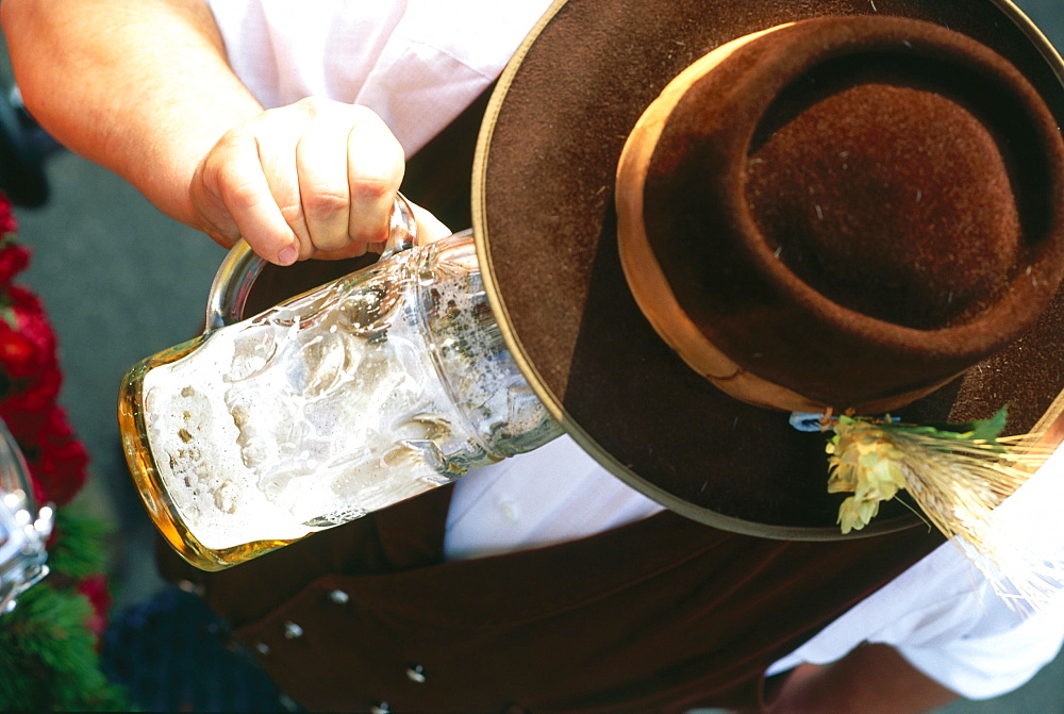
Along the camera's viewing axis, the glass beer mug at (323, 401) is 50cm out.
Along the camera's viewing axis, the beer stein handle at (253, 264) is 54cm out.
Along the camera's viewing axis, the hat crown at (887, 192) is 39cm out.
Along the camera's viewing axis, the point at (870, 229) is 39cm out.
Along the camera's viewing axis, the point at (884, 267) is 39cm out.
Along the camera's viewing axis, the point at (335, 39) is 61cm out.
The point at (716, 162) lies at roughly 39cm from the camera.
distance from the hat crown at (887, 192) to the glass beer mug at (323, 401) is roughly 26cm
